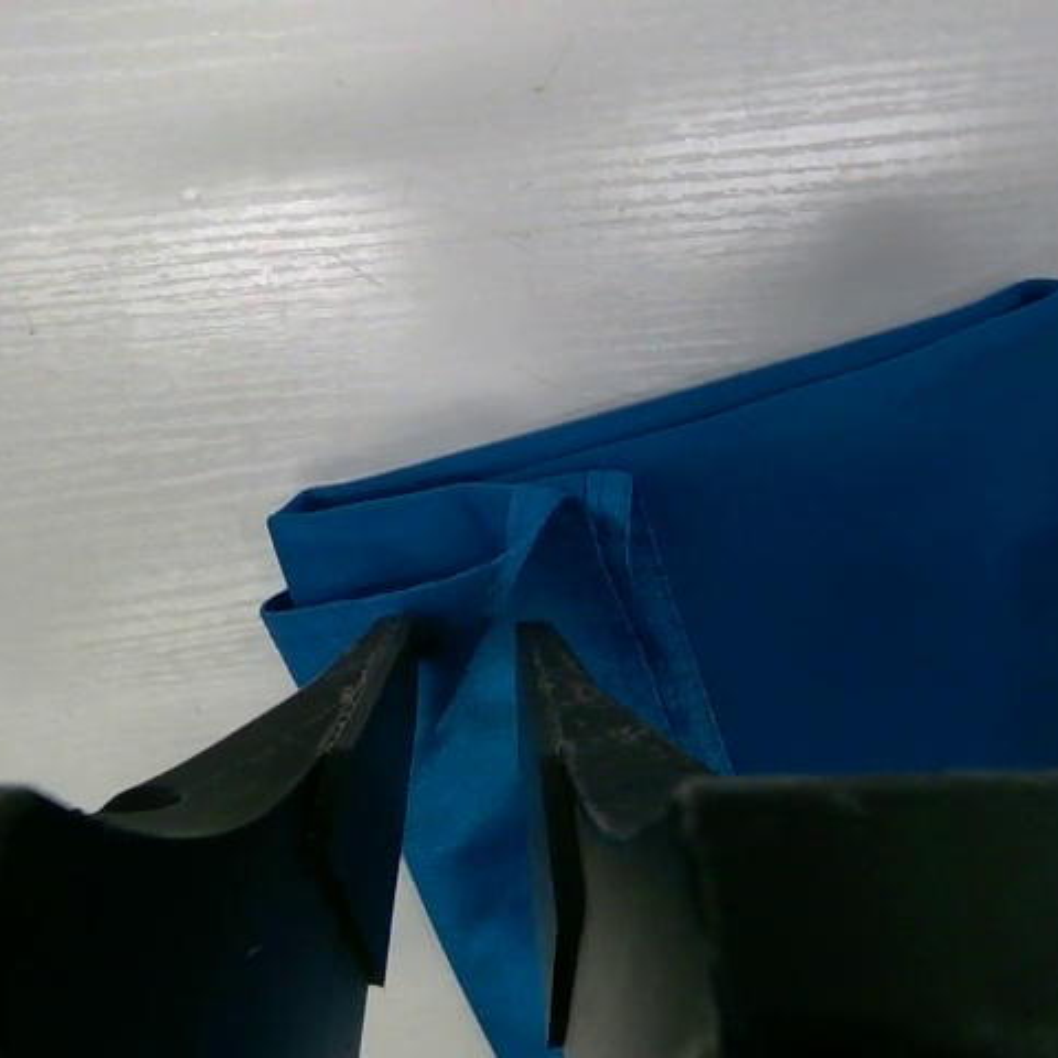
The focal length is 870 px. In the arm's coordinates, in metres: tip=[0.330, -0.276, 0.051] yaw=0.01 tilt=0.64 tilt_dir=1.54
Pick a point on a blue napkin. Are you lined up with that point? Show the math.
Blue napkin: at (836, 560)
Spot straight below the gripper: (464, 613)
Gap right in the image ≈ 0.078 m
Gap up in the image ≈ 0.002 m
Image right, in the arm's axes = (cos(yaw), sin(yaw)) = (cos(0.01), sin(0.01)) = (1.000, 0.010)
Image up, in the arm's axes = (-sin(yaw), cos(yaw)) = (-0.010, 1.000)
Move = gap right · image right + gap up · image up = 0.078 · (1.000, 0.010) + 0.002 · (-0.010, 1.000) = (0.078, 0.003) m
Goal = tip + move = (0.330, -0.276) + (0.078, 0.003) = (0.408, -0.273) m
Length of the move = √(0.078² + 0.003²) = 0.078 m
Lined up (within 0.02 m)? 0.078 ≥ 0.02, so no
